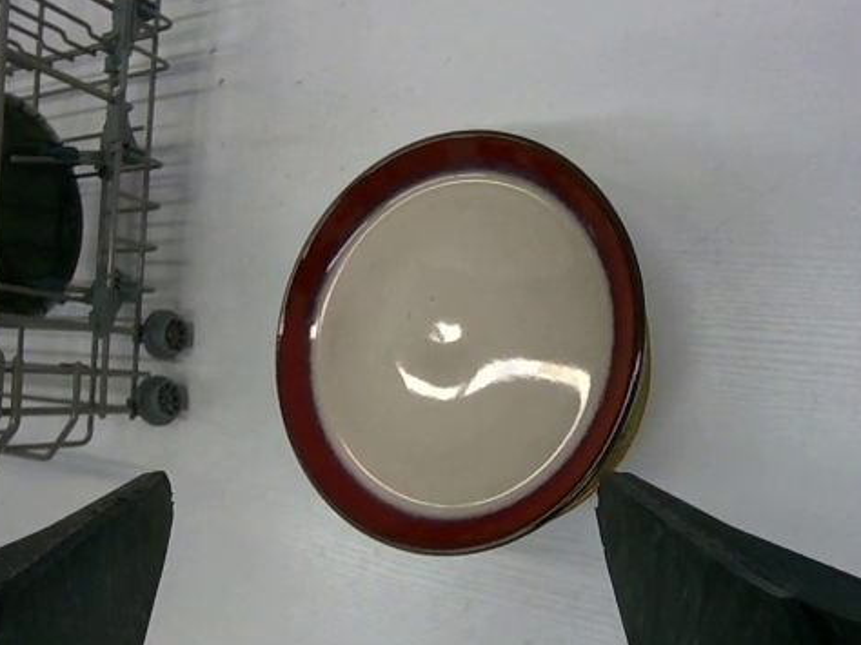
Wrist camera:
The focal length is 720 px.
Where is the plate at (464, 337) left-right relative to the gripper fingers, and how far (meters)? right by 0.039
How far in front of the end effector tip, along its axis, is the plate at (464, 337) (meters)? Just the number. 0.166
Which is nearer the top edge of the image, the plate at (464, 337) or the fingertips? the plate at (464, 337)
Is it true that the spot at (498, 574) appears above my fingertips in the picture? no
